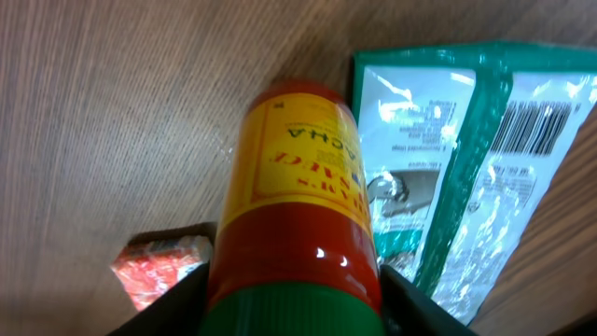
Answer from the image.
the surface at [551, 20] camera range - 6.2 inches
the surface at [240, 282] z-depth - 2.8 inches
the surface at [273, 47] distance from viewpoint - 6.6 inches
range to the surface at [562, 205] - 8.4 inches
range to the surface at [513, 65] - 6.2 inches
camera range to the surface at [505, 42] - 5.9 inches
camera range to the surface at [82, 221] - 9.3 inches
